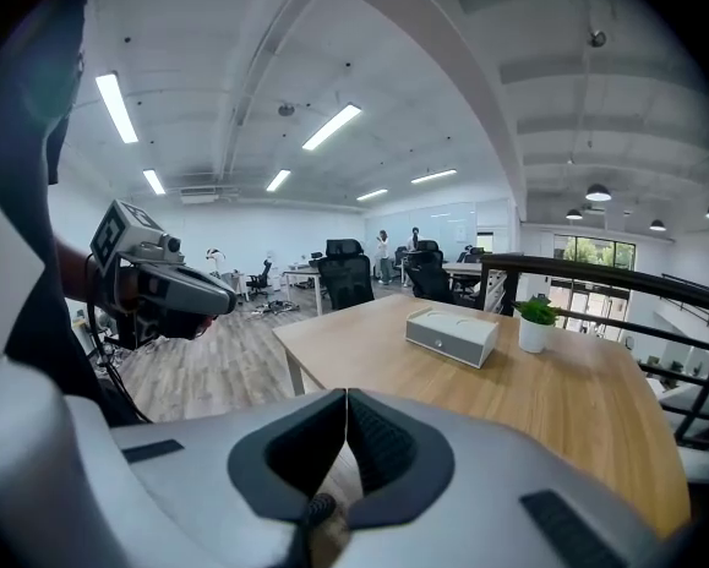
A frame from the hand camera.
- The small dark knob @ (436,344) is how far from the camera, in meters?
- 0.49 m.
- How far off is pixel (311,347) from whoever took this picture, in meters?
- 0.55 m.
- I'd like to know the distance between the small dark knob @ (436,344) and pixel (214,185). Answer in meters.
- 5.46 m.
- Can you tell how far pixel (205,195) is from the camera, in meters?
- 3.62 m.
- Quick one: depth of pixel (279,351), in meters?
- 1.92 m.
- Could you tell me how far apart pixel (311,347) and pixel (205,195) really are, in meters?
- 5.34 m.
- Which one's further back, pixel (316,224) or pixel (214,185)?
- Pixel (316,224).
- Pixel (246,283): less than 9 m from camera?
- Yes.
